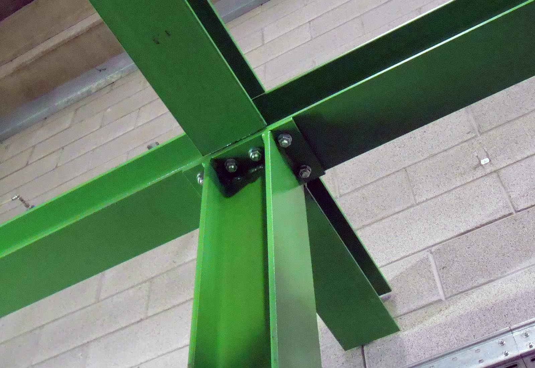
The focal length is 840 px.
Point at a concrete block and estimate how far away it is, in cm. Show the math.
Pixel: (436, 220)
Opposite edges: (367, 248), (503, 193)
Apparent span = sqrt((503 - 367)^2 + (248 - 193)^2) = 147 px
Physical span ≈ 34.6 cm
Depth = focal length * physical span / apparent span = 840 * 34.6 / 147 = 197.7 cm
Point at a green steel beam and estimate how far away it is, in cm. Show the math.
Pixel: (343, 286)
Opposite edges: (305, 192), (368, 342)
Apparent span = sqrt((368 - 305)^2 + (342 - 192)^2) = 163 px
Physical span ≈ 34.7 cm
Depth = focal length * physical span / apparent span = 840 * 34.7 / 163 = 178.8 cm
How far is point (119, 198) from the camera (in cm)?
166.3
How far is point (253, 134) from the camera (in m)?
1.530
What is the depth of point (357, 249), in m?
1.776
